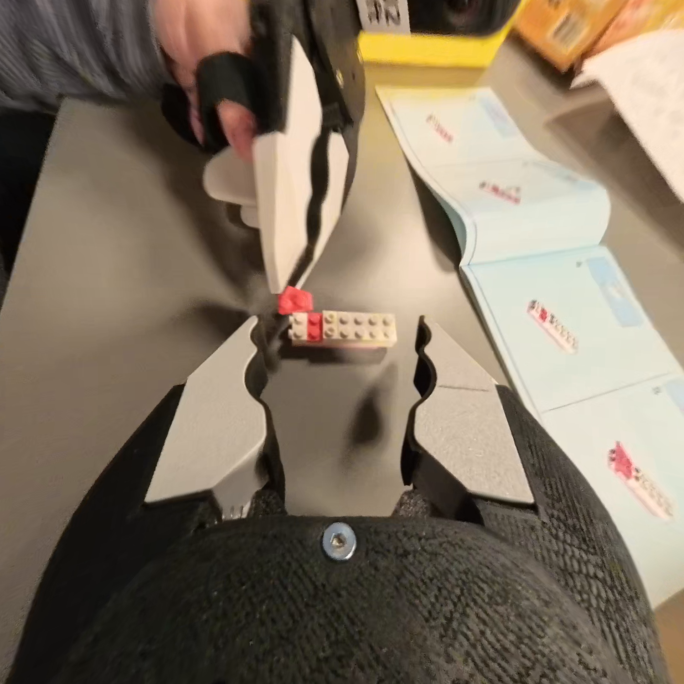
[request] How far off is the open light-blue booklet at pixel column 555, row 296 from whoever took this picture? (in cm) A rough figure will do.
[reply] 20
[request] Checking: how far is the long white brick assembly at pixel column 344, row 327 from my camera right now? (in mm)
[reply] 147
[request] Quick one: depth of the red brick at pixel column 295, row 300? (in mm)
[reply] 137
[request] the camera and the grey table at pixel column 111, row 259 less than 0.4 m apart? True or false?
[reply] true
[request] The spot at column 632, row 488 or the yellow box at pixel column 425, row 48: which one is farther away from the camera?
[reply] yellow box at pixel column 425, row 48
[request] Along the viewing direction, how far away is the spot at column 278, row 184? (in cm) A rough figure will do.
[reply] 12
